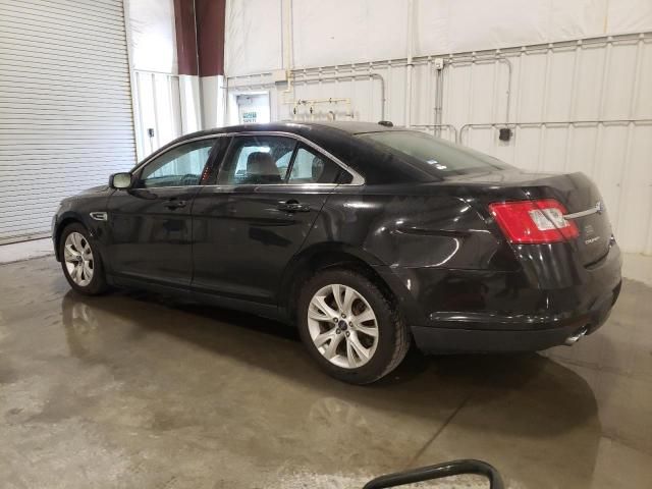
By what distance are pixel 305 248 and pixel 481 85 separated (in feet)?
15.9

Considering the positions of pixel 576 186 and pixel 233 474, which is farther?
pixel 576 186

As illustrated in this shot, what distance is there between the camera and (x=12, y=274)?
5.57 meters

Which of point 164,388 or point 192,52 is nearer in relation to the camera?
point 164,388

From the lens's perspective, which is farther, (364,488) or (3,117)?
(3,117)

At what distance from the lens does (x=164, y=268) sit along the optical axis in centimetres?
368

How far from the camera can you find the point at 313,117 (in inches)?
328

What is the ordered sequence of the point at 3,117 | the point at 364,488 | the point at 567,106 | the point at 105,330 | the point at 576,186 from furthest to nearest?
the point at 3,117
the point at 567,106
the point at 105,330
the point at 576,186
the point at 364,488

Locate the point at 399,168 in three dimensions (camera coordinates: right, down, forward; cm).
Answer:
(38, -39, 263)

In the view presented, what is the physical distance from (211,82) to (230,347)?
7.36 metres

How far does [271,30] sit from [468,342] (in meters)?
7.59

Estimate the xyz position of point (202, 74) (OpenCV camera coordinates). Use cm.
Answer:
(-234, -320, 972)

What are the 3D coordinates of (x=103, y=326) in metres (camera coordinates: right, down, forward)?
(-1.66, 0.61, 3.85)

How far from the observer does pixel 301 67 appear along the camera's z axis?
8.34 meters

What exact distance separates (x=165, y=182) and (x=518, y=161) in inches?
183

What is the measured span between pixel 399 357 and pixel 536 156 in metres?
4.75

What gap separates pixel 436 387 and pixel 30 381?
2336 mm

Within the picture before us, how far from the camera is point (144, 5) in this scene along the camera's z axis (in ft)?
29.0

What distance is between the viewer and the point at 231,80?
9422 millimetres

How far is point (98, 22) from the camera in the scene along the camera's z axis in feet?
27.2

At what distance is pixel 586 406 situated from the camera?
2.59m

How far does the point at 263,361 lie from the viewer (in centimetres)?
321

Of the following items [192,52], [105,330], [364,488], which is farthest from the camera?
[192,52]
